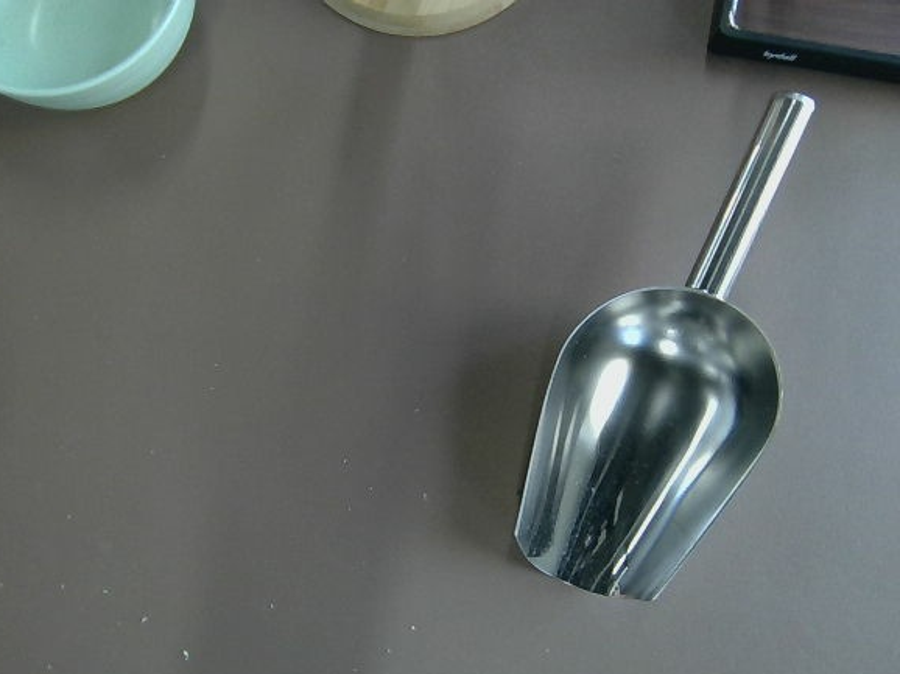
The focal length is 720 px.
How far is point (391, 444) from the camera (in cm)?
35.7
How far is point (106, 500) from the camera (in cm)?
36.3
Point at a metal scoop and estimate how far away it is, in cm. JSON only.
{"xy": [659, 411], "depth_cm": 32.9}
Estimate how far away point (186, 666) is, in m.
0.353
